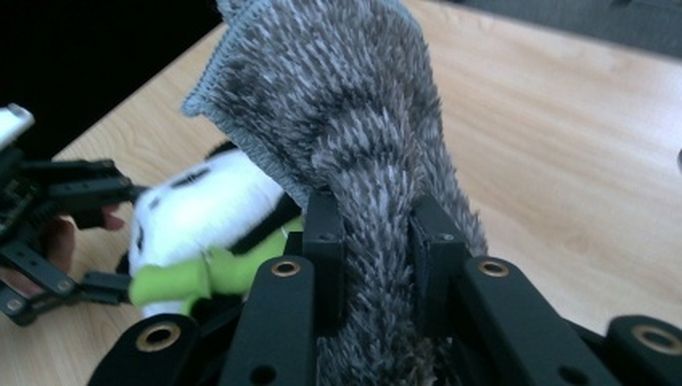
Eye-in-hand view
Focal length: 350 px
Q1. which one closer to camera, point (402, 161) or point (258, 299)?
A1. point (258, 299)

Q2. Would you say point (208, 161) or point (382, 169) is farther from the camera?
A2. point (208, 161)

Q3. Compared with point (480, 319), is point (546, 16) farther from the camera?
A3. yep

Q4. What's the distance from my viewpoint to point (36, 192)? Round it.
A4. approximately 9 inches

